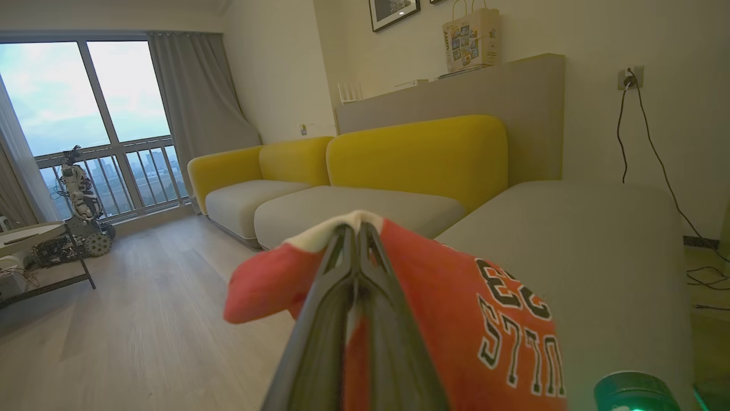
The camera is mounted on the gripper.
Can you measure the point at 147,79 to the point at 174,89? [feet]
1.1
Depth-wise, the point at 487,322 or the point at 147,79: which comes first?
point at 487,322
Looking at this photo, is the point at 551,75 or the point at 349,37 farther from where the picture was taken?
point at 349,37
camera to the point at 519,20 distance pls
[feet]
4.2
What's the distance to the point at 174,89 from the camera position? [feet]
10.1
